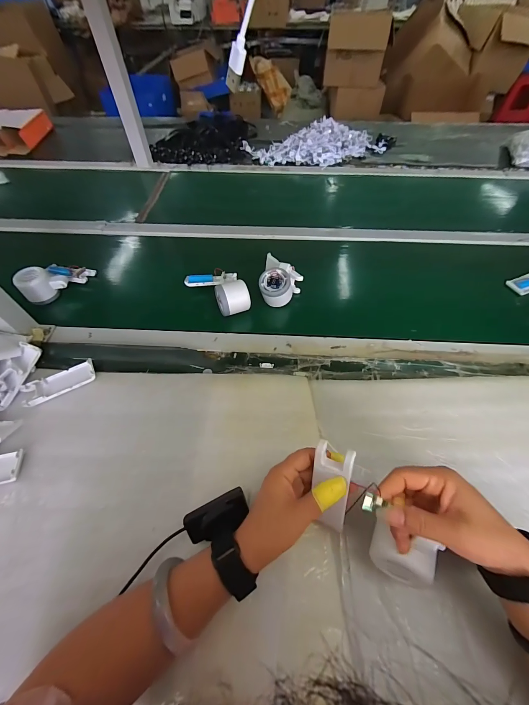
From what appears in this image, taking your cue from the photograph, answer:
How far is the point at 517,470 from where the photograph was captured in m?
0.381

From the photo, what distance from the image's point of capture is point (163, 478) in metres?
0.372

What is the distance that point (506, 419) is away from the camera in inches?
16.53

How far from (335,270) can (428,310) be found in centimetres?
26.1

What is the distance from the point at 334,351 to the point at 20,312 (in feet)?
1.789

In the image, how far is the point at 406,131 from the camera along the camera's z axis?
40.73 inches

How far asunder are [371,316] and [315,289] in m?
0.174

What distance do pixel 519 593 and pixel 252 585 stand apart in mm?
234

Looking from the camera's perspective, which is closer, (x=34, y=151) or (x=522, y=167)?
(x=522, y=167)

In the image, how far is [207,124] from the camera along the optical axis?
1.019m

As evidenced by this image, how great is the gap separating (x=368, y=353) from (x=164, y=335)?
14.03 inches

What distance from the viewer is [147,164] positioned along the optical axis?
890mm

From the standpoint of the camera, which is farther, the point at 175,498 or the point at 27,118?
the point at 27,118

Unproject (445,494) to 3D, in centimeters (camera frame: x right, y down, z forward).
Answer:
(16.2, 12.8, 25.4)

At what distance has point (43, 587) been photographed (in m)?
0.310

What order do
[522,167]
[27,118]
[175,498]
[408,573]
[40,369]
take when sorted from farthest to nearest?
1. [27,118]
2. [522,167]
3. [40,369]
4. [175,498]
5. [408,573]

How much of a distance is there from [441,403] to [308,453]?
260 mm

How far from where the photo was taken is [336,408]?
1.403ft

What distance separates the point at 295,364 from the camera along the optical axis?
475mm

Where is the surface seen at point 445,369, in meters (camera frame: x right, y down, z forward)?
(0.298, 0.029, 0.463)

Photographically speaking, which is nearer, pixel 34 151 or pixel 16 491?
pixel 16 491

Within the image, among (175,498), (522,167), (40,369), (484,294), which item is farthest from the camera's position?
(522,167)

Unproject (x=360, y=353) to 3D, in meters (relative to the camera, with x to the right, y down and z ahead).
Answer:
(0.165, 0.003, 0.484)
